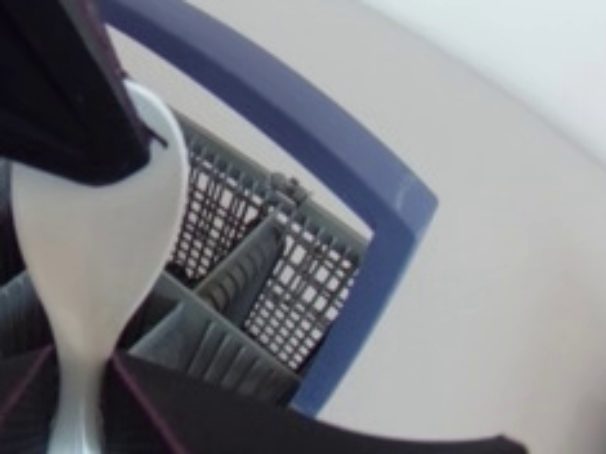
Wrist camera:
How much farther from the camera is the spot at 377,127 than the spot at 101,295?
Answer:
429 mm
Compute the depth of the spot at 377,220 in camera coordinates.
Answer:
136 mm
For this image, determine the depth of the spot at 542,130.
Answer:
631 mm
Tell me the distance from the camera to the spot at 393,29.
Answer:
660 mm
How far away from the viewer does the spot at 411,344 sit?
Answer:
380 mm
